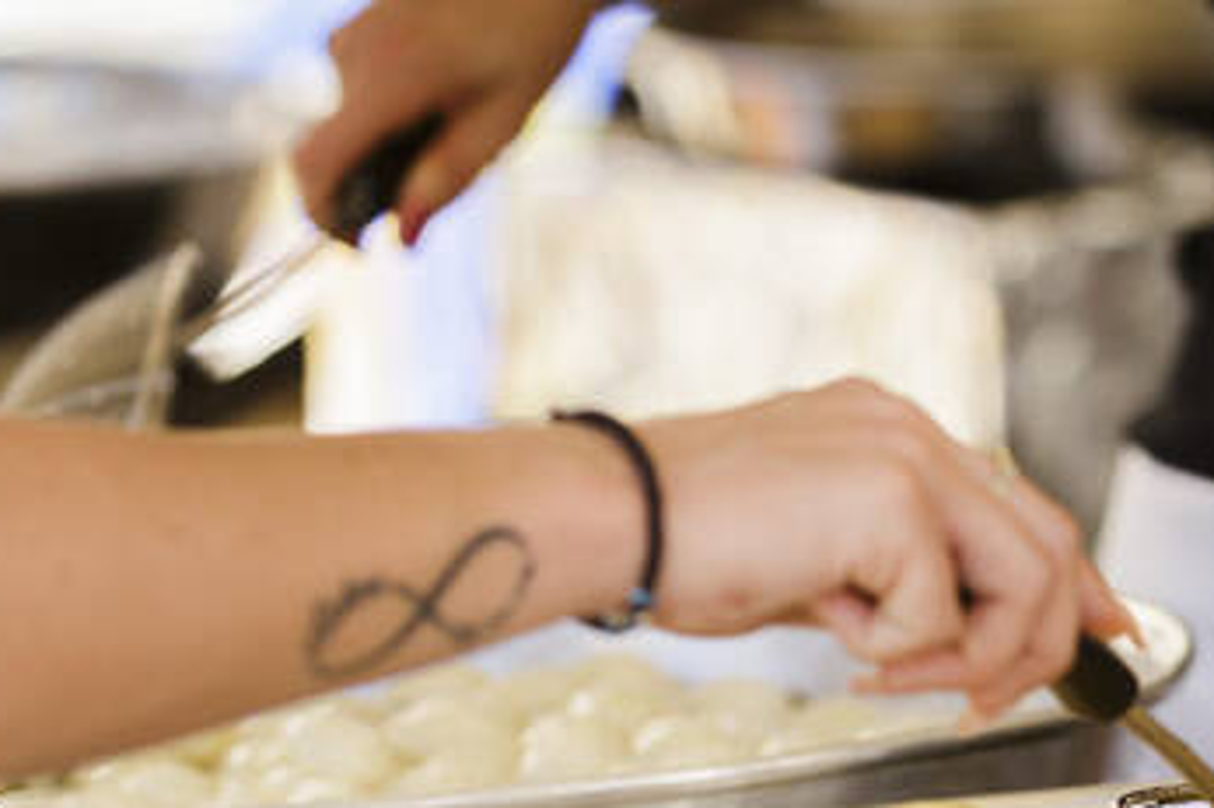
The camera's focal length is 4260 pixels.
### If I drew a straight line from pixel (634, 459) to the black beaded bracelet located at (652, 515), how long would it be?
0.02 m

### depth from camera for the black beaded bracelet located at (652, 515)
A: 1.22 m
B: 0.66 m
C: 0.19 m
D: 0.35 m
A

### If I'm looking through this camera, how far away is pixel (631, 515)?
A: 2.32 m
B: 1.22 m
B

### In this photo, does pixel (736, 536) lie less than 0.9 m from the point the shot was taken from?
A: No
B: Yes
A

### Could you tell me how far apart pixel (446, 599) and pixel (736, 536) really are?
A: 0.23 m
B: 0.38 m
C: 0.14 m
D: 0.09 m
D

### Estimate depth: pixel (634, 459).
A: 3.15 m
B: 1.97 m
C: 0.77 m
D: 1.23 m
D

